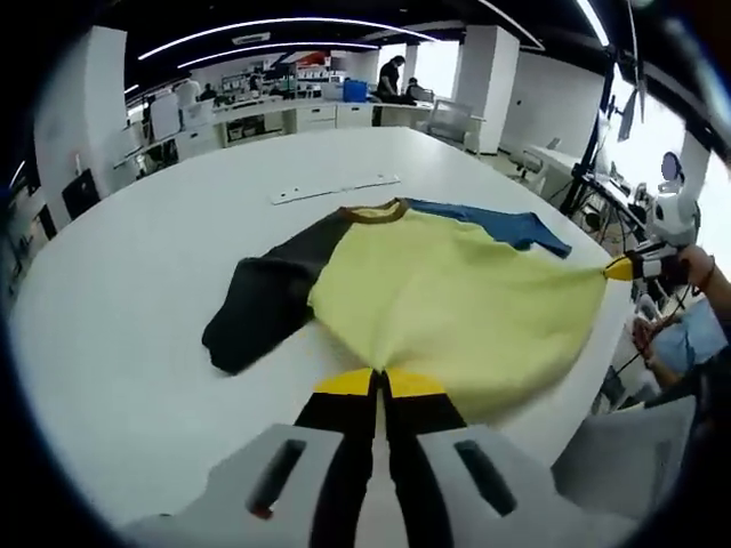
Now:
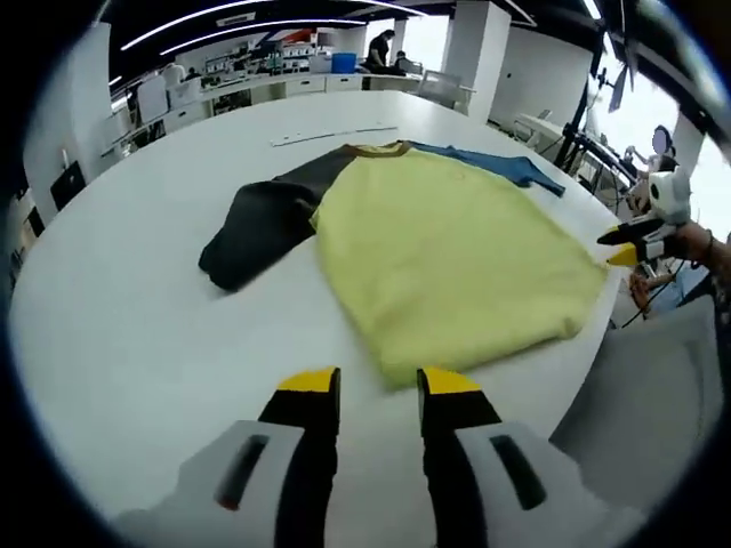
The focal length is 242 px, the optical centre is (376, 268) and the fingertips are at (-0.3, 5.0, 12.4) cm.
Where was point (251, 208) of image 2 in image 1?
[250, 286]
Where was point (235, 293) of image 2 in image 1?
[237, 376]
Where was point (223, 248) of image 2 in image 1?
[224, 328]
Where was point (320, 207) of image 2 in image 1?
[317, 285]
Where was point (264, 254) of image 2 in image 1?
[263, 338]
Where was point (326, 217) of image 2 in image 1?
[322, 295]
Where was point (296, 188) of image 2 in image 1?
[291, 267]
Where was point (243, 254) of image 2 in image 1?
[244, 335]
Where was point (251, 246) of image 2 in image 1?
[251, 327]
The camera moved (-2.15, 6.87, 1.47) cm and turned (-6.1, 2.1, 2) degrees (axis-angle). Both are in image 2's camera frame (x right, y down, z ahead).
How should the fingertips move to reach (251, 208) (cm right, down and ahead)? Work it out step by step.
Match in image 1: (250, 286)
Lens distortion: too large to triangulate
Estimated depth ~ 23.2 cm
Right of the camera ~ -13.6 cm
Down from the camera ~ -6.6 cm
From the fingertips = (right, down, depth) - fingertips = (-13.6, -6.6, 23.2) - (-0.3, 5.0, 12.4) = (-13.3, -11.6, 10.8) cm
Would closing now pinch that exact spot? no
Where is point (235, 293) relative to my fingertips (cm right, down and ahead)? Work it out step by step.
Match in image 1: (237, 376)
Lens distortion: too large to triangulate
Estimated depth ~ 18.5 cm
Right of the camera ~ -12.3 cm
Down from the camera ~ 2.2 cm
From the fingertips = (right, down, depth) - fingertips = (-12.3, 2.2, 18.5) - (-0.3, 5.0, 12.4) = (-12.0, -2.8, 6.1) cm
Would closing now pinch that exact spot? no
